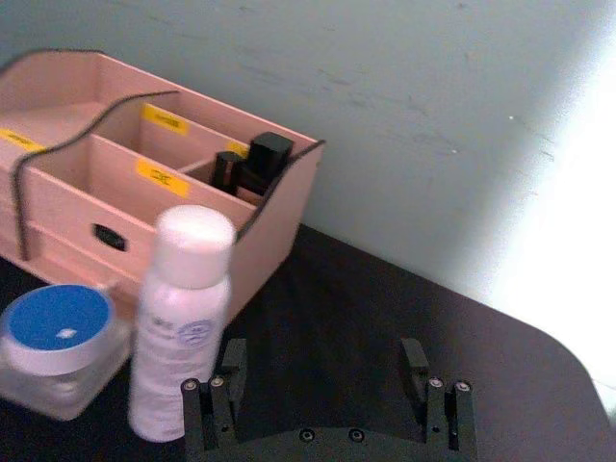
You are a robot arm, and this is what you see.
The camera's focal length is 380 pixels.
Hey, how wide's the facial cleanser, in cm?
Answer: Somewhere near 4.3 centimeters.
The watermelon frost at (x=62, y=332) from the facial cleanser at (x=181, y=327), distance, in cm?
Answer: Just about 8.3 centimeters.
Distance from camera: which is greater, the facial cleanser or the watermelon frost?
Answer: The watermelon frost is deeper.
